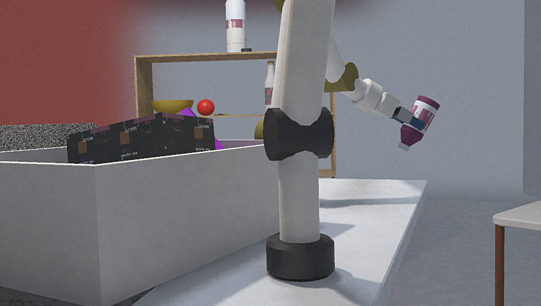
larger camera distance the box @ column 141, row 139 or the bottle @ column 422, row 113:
the bottle
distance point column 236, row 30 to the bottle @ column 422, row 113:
46.5 inches
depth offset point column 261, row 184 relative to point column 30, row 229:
7.3 inches
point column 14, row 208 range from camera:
18.7 inches
